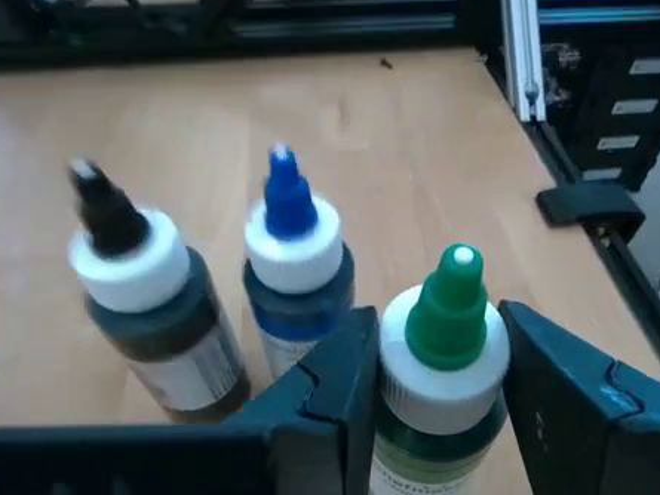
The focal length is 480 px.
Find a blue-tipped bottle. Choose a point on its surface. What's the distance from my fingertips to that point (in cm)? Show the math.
Where the fingertips would meet: pixel (433, 317), depth ≈ 11.0 cm
Blue-tipped bottle: pixel (298, 264), depth ≈ 12.8 cm
Ahead = object depth − fingertip depth = 12.8 − 11.0 = 1.8 cm
Right of the fingertips ≈ -3.4 cm
Down from the fingertips ≈ -1.1 cm
Total distance = √(ahead² + right² + down²) = √(1.8² + (-3.4)² + (-1.1)²) = 4.0 cm
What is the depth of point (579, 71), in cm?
42.6
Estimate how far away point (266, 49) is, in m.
0.375
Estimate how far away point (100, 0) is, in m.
0.381
